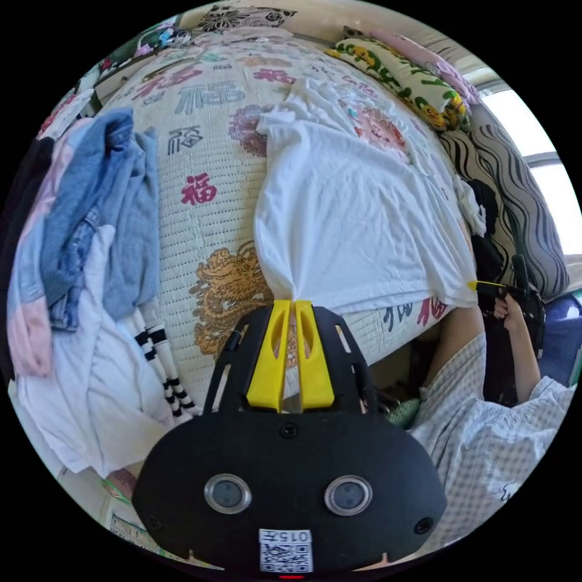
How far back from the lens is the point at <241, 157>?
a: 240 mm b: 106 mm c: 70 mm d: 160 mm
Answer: a
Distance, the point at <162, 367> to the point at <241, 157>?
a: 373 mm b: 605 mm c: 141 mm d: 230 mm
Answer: a
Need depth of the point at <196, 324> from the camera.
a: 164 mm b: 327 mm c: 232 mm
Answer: c
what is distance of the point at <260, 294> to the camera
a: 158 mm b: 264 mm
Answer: b
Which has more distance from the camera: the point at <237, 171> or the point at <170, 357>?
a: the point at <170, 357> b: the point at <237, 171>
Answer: b
